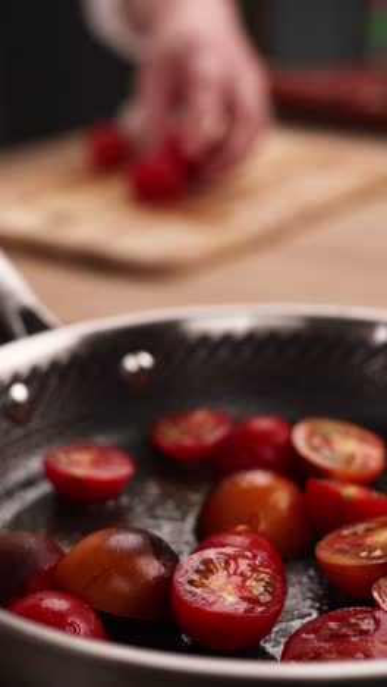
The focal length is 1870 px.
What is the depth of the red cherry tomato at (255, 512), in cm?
58.8
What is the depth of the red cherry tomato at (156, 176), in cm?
103.9
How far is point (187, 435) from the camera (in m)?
0.65
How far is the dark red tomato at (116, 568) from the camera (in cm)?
52.7
